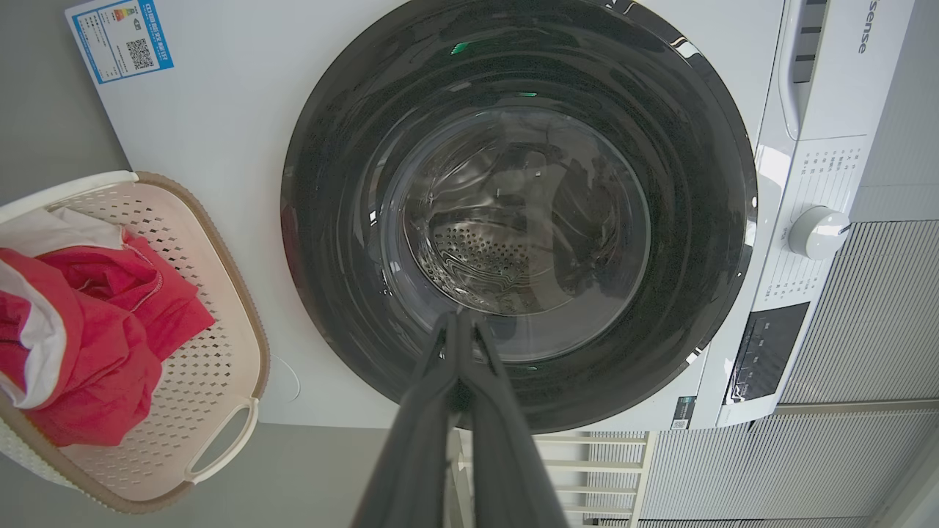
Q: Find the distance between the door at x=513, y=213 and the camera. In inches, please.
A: 15.9 in
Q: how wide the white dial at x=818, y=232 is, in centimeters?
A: 5.0 cm
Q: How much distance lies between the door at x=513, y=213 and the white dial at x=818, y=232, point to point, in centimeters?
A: 29.8 cm
